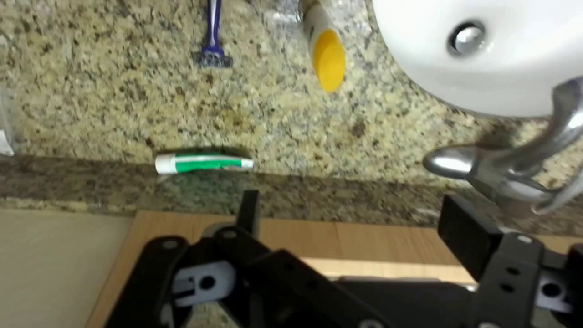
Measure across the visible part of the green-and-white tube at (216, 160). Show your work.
Actual span ≈ 11.6 cm
Edges: (154, 164), (251, 159)
Apparent span = √((251 - 154)² + (164 - 159)²) = 97 px
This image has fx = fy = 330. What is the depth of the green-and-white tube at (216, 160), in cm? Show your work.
Depth = focal length · actual span / apparent span = 330 · 11.6 / 97 = 39.5 cm
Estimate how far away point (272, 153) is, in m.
0.423
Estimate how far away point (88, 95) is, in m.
0.368
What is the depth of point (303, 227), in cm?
37.2
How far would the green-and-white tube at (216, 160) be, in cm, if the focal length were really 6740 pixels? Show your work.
Depth = focal length · actual span / apparent span = 6740 · 11.6 / 97 = 806.0 cm
